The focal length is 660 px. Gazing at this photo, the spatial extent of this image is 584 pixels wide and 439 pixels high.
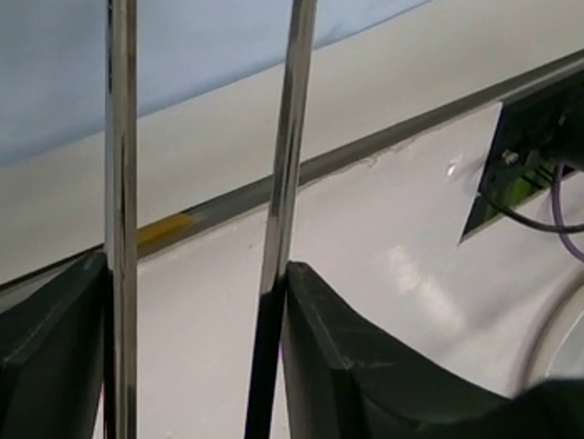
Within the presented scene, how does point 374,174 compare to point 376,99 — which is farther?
point 374,174

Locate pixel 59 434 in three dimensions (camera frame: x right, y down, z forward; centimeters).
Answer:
(-3.7, 3.4, 10.1)

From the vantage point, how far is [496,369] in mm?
801

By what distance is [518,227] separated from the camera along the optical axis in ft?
2.030

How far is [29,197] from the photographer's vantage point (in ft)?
0.834

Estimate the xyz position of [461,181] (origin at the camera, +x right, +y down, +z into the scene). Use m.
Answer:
(0.121, -0.028, 0.491)

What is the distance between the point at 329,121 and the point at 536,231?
1.195 ft

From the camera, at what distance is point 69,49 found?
230mm

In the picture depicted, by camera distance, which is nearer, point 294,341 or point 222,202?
point 294,341

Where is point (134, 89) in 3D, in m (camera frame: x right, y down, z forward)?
(-0.060, -0.050, 0.243)

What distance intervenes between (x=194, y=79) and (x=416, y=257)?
28.1 cm

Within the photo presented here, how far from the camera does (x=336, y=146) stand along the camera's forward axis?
37.9 centimetres

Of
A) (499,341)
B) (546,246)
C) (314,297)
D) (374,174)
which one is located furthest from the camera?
(499,341)

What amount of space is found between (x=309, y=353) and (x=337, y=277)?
1.136 ft

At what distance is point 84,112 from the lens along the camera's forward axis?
24.9 centimetres

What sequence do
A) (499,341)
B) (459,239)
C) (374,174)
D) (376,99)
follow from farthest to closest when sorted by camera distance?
(499,341), (459,239), (374,174), (376,99)

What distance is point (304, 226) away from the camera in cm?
38.8

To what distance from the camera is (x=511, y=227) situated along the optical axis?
0.607m

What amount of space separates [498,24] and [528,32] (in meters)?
0.043

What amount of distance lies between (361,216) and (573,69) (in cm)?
22.7

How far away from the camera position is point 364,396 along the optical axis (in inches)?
2.82

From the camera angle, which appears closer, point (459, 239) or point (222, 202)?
point (222, 202)

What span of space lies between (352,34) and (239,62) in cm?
6.7
